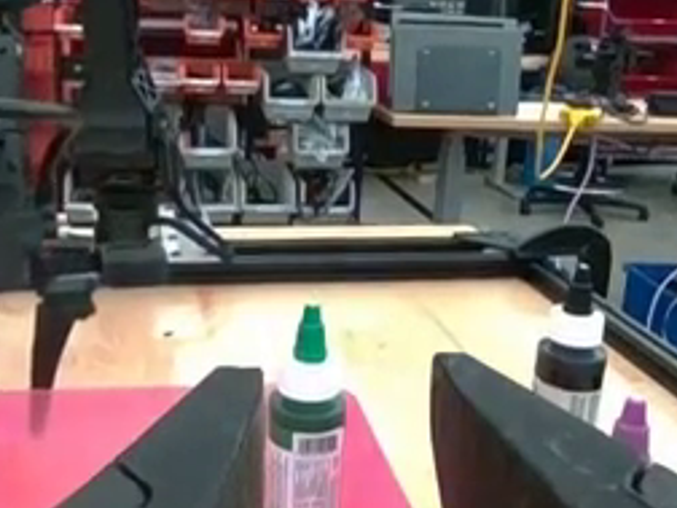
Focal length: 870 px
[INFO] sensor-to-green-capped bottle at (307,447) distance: 37.6 centimeters
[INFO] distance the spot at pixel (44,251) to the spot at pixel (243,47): 199.2 centimeters
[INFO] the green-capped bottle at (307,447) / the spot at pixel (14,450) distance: 13.7 centimeters
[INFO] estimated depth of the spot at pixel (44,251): 39.8 centimeters
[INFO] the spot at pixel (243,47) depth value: 230.8 centimeters
